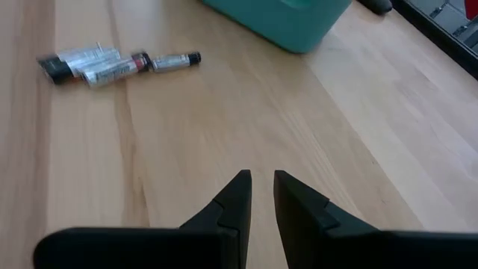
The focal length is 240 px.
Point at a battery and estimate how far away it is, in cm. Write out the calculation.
Location: (112, 70)
Edge pixels: (84, 79), (150, 58)
Apparent span = √((150 - 84)² + (79 - 58)²) = 69 px
Physical span ≈ 5.1 cm
Depth = focal length × physical span / apparent span = 240 × 5.1 / 69 = 17.7 cm
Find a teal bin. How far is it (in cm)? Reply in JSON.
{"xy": [294, 22], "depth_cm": 23.8}
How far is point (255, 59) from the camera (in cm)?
25.0
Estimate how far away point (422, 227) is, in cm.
18.2
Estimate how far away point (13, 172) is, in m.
0.131
